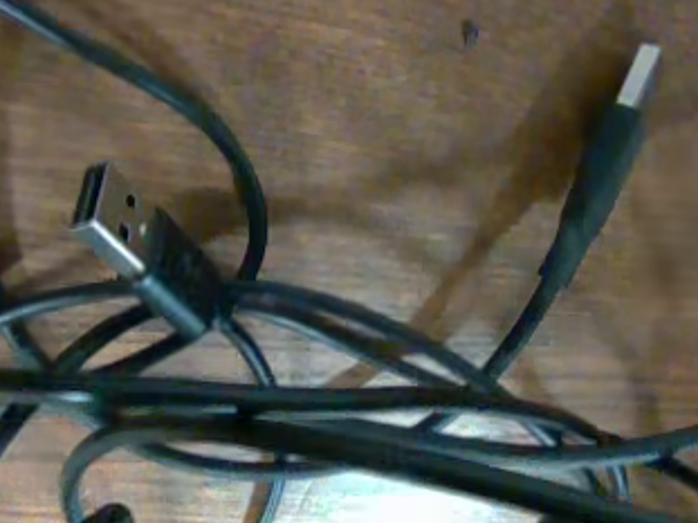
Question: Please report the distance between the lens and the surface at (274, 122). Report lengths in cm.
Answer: roughly 13.7 cm

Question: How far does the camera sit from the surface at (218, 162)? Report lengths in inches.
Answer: roughly 5.4 in

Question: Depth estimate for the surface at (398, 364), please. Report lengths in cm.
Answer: roughly 15.9 cm

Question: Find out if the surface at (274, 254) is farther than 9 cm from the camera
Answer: yes

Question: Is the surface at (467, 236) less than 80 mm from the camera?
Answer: no

